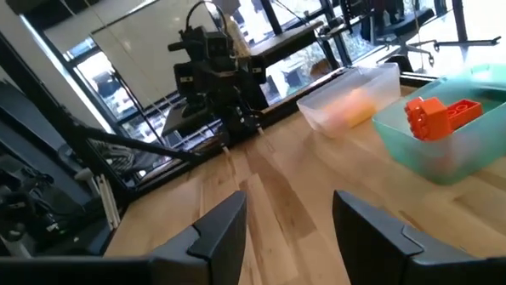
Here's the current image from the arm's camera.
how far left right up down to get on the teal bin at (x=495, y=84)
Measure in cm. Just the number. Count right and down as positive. (+30.8, -1.2)
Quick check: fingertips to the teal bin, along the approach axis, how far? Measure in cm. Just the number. 29.9
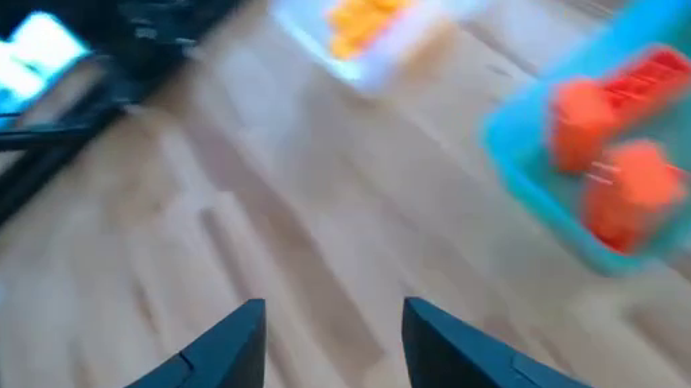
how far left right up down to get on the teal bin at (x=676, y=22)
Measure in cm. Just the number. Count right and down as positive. (+24.9, -9.2)
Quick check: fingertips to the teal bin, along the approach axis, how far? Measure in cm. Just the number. 23.8
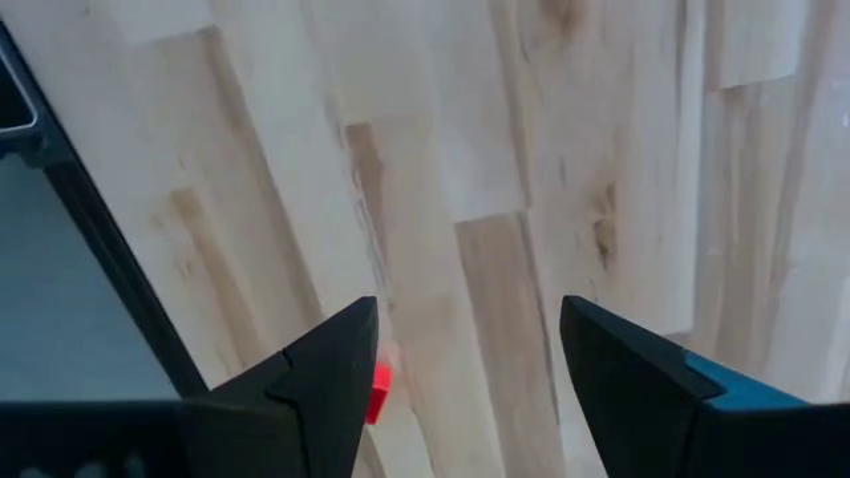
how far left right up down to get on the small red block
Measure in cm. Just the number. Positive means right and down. (-4.1, +11.7)
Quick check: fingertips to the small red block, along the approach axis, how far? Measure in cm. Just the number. 12.9
